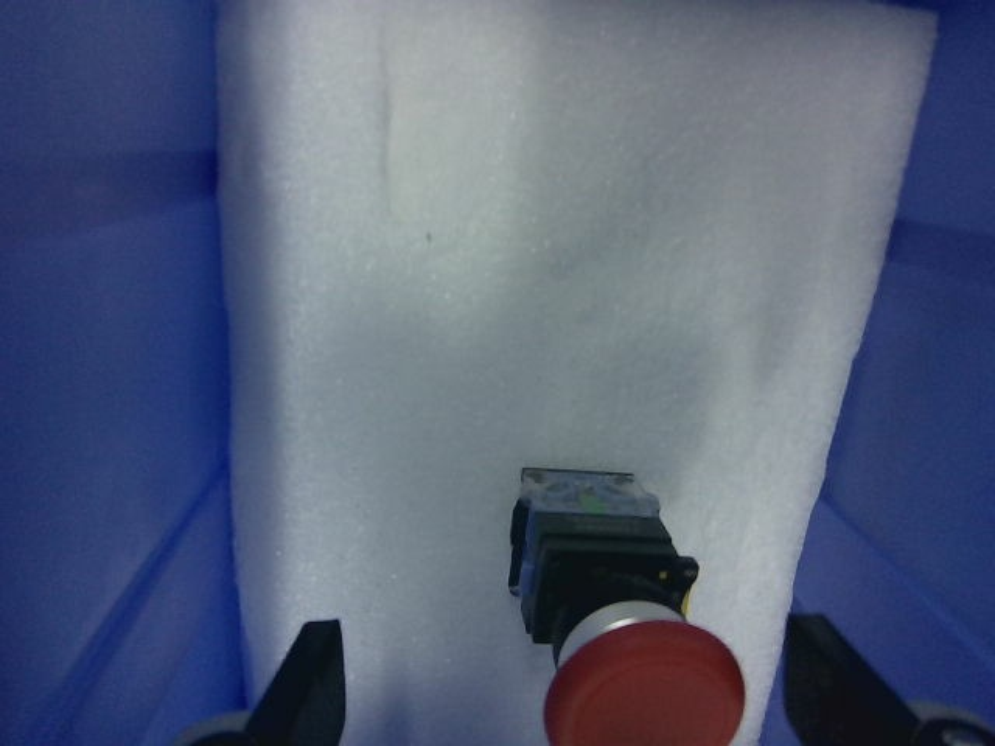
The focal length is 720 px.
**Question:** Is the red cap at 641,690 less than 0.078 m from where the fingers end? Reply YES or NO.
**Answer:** YES.

